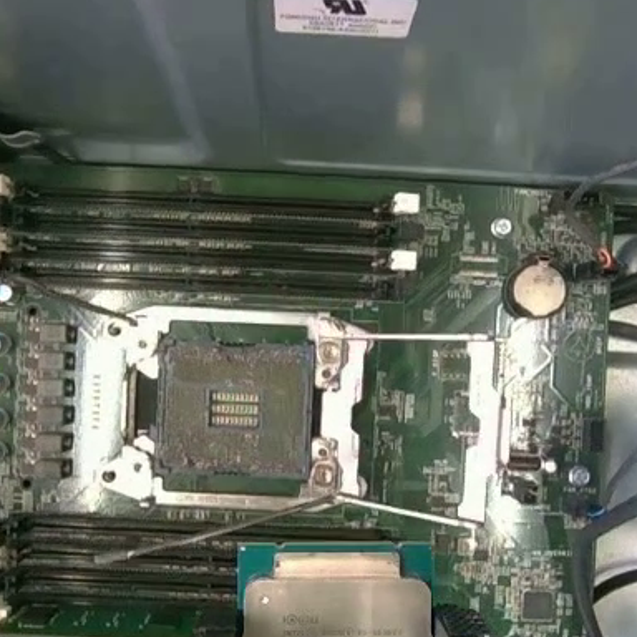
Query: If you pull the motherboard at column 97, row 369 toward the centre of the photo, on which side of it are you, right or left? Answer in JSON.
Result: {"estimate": "right"}
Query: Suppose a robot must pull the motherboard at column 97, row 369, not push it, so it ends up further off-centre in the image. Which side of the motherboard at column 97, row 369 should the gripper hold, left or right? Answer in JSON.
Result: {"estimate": "left"}
